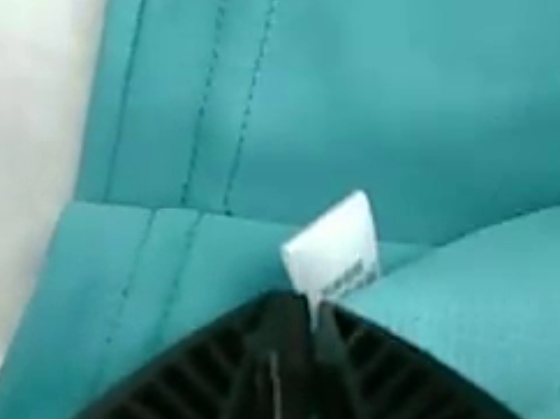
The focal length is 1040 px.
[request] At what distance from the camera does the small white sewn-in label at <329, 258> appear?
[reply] 15.8 centimetres
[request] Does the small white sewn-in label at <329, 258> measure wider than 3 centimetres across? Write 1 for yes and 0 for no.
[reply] 0
